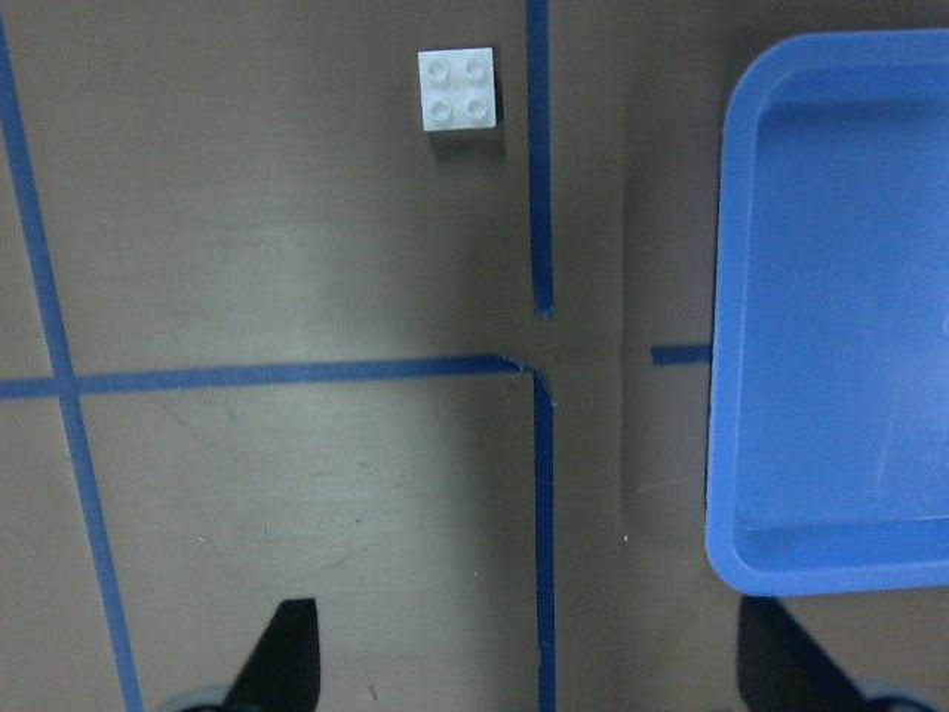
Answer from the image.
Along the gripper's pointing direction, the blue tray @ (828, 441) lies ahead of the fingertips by 21 centimeters.
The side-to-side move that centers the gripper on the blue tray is 17 centimeters right.
